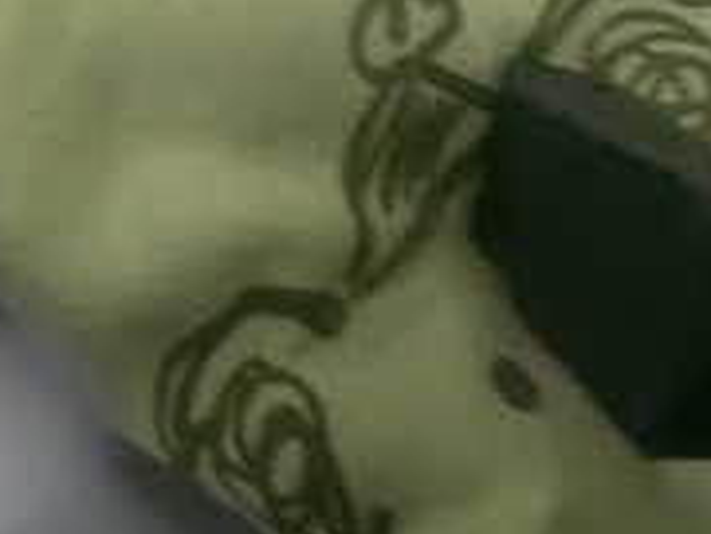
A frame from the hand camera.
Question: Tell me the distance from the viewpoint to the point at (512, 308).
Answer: about 3.8 in

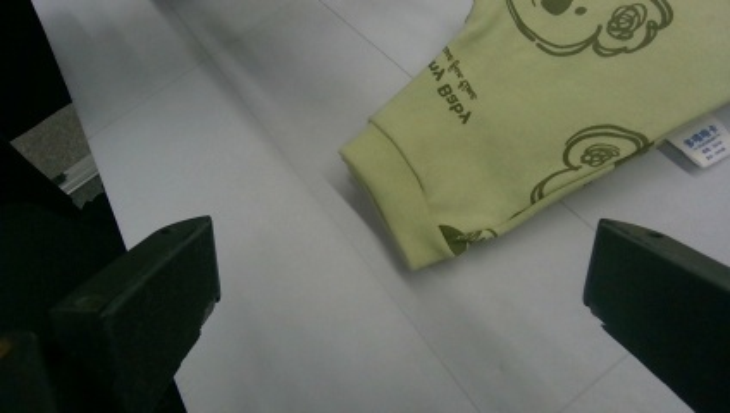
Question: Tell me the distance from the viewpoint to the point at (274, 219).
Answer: about 8.2 in

